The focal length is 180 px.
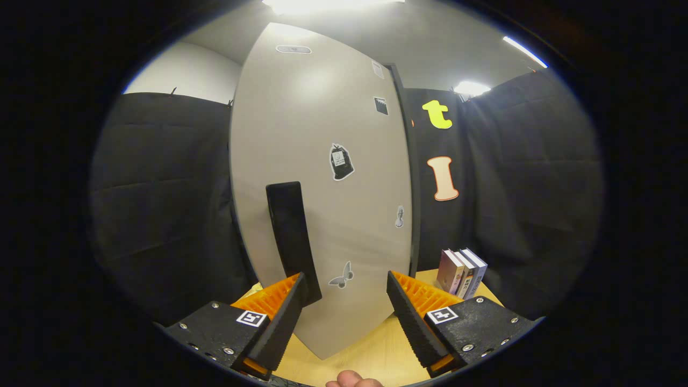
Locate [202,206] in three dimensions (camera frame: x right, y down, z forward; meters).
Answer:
(-0.880, 0.042, 0.792)

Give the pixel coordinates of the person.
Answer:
(352, 380)

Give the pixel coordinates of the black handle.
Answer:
(290, 242)

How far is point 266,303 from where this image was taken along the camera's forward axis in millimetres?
89

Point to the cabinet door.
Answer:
(322,161)

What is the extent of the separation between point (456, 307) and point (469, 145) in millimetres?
1235

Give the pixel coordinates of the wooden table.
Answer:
[371, 355]

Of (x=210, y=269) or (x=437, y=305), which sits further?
(x=210, y=269)

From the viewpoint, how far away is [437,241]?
3.174 ft

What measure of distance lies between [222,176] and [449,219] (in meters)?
1.488

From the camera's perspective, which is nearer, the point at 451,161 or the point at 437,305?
the point at 437,305

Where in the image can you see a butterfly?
(343, 279)

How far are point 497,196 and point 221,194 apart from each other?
66.51 inches

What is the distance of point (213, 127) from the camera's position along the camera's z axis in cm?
86.6

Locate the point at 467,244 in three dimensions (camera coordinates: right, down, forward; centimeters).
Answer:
(78.1, 33.2, 92.7)

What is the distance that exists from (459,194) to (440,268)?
0.578 m

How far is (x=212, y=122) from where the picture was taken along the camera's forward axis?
84.8 centimetres

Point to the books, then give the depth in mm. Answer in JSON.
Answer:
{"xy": [458, 271], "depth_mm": 451}

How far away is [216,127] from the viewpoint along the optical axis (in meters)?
0.885

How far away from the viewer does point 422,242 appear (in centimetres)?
98.6

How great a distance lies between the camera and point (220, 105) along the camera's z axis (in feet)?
2.894

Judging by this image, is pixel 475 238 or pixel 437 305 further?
pixel 475 238

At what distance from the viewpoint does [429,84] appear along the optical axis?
98.5 centimetres
